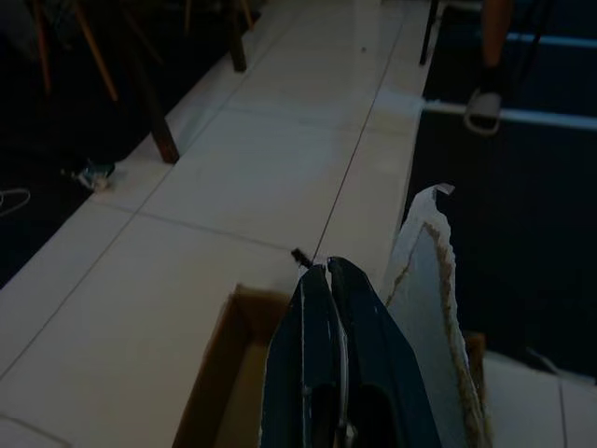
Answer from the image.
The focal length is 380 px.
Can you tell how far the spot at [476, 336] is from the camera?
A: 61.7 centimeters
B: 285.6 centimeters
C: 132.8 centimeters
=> A
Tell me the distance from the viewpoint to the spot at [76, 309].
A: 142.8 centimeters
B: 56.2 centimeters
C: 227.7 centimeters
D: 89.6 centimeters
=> D
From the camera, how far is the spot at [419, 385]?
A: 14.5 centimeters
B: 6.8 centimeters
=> B
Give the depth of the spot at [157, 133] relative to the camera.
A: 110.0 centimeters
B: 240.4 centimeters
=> A
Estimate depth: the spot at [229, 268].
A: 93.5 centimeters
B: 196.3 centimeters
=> A
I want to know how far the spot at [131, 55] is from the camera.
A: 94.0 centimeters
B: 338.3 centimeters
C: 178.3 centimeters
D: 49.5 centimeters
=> A
